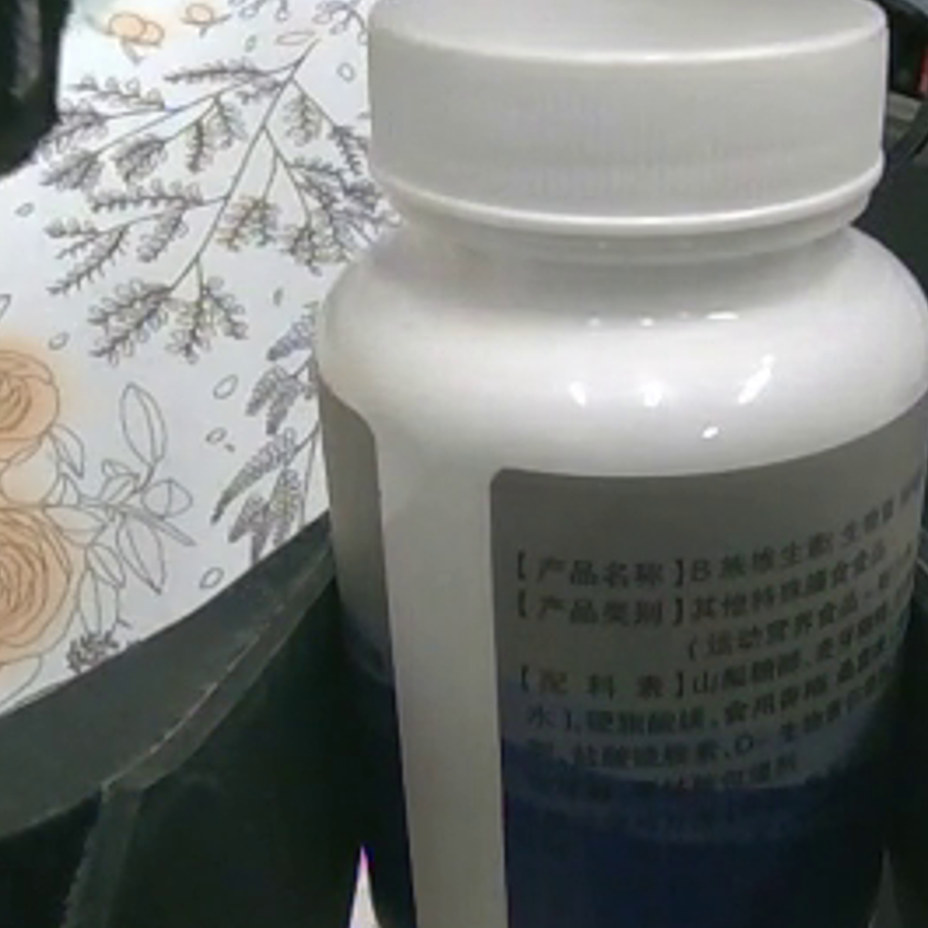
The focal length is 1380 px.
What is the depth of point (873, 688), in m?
0.110
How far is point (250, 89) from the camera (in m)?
0.361
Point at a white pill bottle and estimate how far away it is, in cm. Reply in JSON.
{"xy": [625, 379], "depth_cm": 9.1}
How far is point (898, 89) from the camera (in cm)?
46.5
